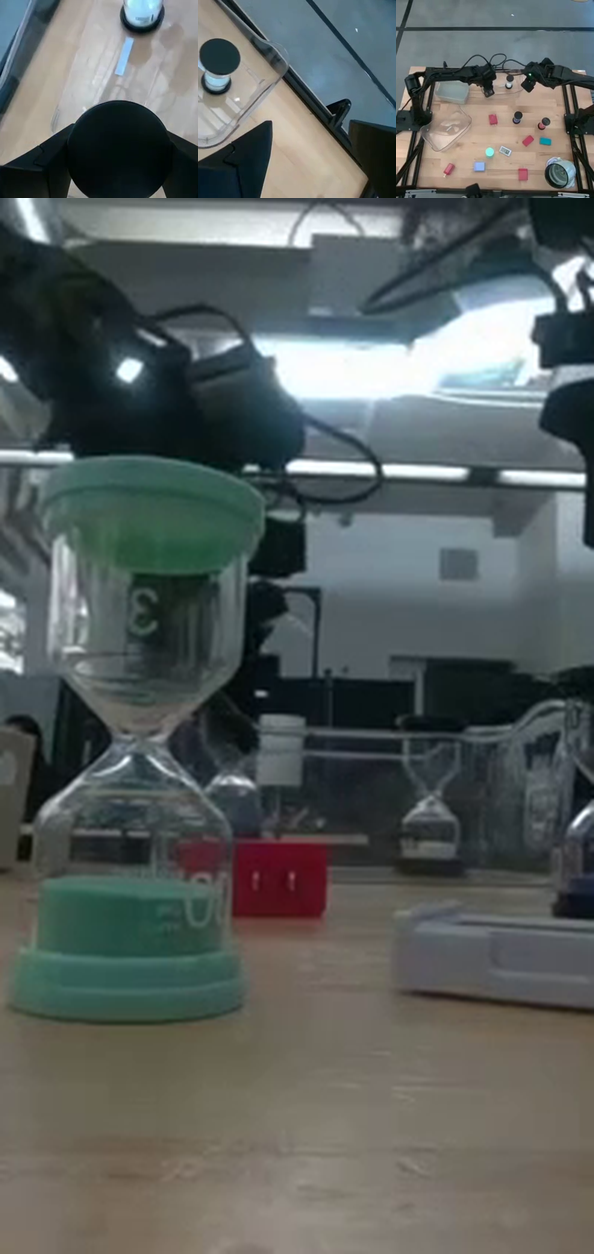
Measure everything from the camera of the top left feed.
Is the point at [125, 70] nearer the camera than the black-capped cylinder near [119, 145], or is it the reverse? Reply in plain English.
It's the black-capped cylinder near [119, 145].
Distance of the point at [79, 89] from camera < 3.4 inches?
No
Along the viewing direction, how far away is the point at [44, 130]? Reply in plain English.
Roughly 8 inches.
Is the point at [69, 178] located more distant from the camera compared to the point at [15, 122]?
No
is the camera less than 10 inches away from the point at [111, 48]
Yes
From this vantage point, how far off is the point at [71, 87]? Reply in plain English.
Roughly 8 inches.
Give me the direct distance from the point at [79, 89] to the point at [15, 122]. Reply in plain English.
Estimated: 3 inches.
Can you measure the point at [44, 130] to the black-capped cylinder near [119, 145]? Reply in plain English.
Best guess: 6 inches.
